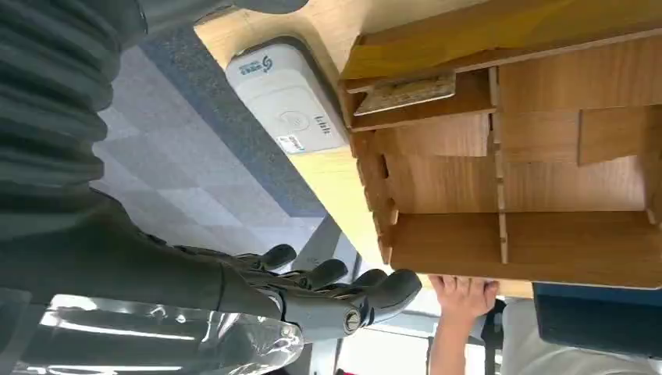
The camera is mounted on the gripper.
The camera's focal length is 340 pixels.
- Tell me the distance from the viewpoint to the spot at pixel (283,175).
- approx. 73.9 in
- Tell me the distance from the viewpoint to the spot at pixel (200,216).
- approx. 104.1 in
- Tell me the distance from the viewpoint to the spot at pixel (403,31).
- approx. 10.1 in
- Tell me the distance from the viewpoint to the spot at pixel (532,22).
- approx. 8.0 in
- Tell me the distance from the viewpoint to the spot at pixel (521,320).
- approx. 34.3 in
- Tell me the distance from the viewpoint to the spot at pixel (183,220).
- approx. 110.9 in
